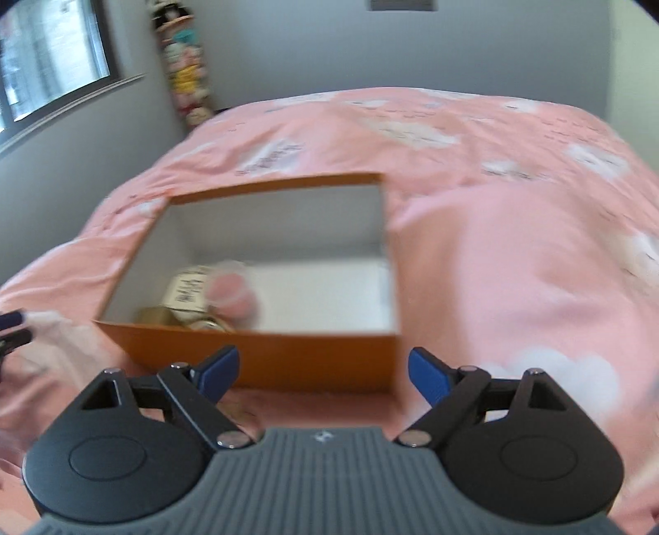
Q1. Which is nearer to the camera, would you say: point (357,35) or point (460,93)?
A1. Point (460,93)

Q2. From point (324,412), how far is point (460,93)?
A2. 126.2 cm

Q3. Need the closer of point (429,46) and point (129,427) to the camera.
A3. Point (129,427)

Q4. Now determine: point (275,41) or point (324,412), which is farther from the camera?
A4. Point (275,41)

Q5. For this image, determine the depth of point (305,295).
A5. 38.9 cm

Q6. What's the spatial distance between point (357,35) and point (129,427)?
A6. 218.5 cm

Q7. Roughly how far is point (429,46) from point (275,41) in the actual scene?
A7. 101.4 cm

